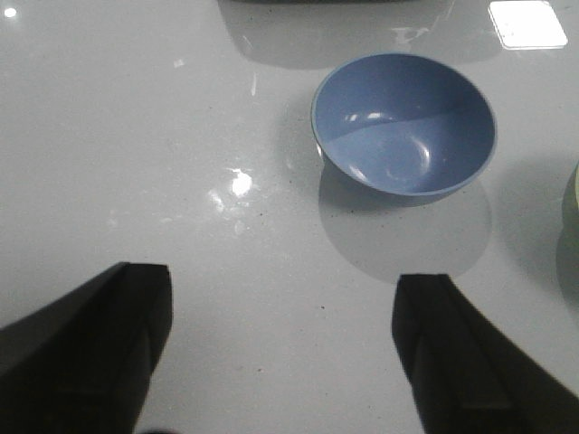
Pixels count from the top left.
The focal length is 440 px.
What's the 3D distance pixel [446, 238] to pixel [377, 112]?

12.3 centimetres

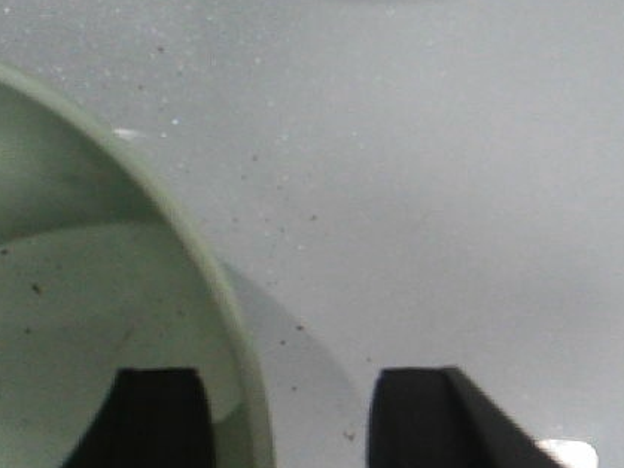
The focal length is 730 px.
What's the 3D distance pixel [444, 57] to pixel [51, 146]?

8.8 centimetres

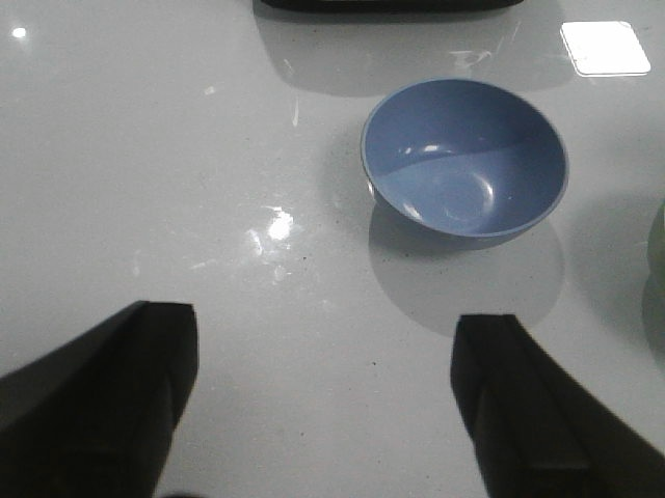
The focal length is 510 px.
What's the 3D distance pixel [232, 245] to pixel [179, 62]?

19.8 centimetres

